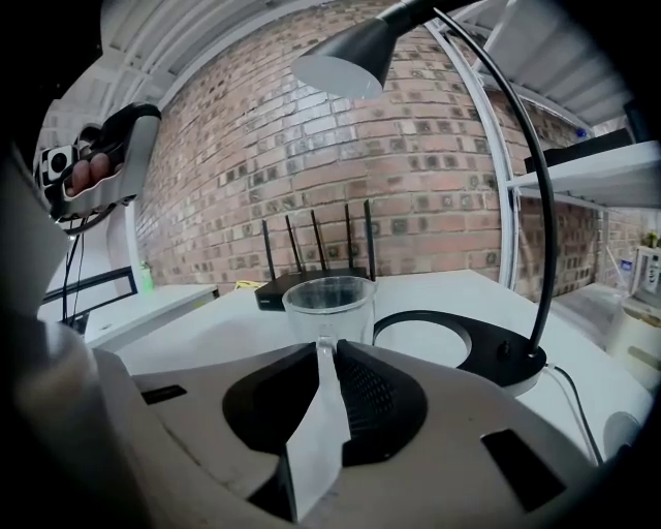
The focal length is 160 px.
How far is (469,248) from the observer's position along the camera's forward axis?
0.41 metres

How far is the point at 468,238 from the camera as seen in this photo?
40.4 centimetres

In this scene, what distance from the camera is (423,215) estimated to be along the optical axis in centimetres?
43.0

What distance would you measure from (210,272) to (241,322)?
0.60m

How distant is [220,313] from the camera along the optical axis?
0.36 meters

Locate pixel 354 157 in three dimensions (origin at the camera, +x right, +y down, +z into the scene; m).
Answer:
(0.079, -0.345, 0.441)

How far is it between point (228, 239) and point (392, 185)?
2.282 feet

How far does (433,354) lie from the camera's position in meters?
0.16

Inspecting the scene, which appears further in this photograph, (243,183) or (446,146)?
(243,183)

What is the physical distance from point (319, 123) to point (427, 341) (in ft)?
2.21

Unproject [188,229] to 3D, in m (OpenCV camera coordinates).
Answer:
(-0.813, -0.202, 0.704)

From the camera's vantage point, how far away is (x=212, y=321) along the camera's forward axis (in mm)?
321

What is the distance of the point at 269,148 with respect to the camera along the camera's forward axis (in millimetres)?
499

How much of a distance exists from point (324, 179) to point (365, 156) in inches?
5.90

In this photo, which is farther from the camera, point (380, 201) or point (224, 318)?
point (380, 201)

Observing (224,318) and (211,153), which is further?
(211,153)

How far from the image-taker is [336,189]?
47.9cm
